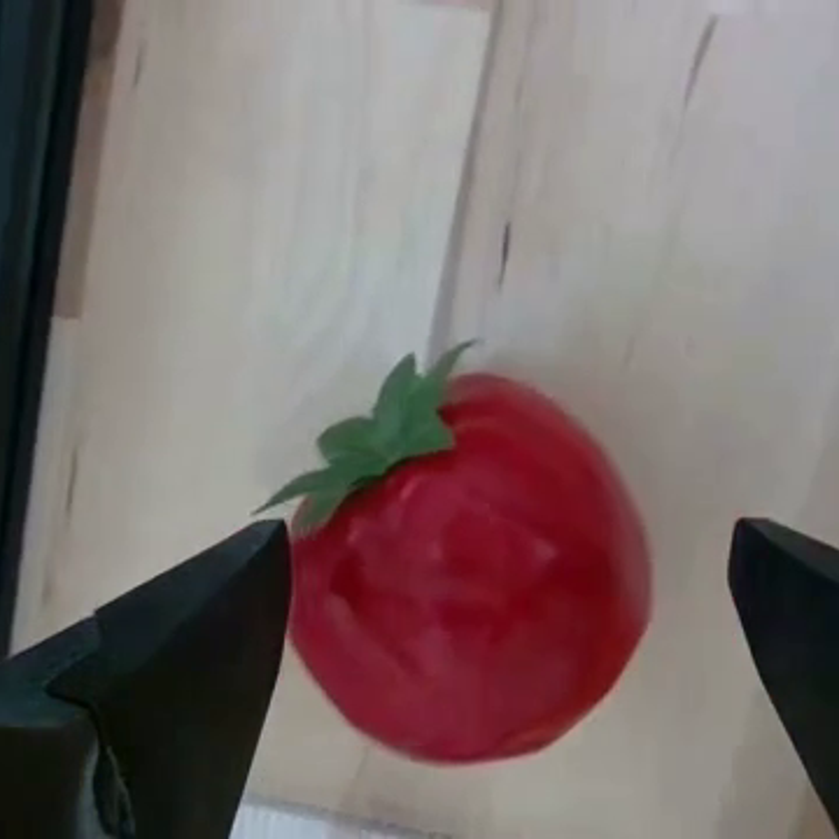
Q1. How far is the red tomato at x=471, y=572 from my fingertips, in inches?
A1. 0.3

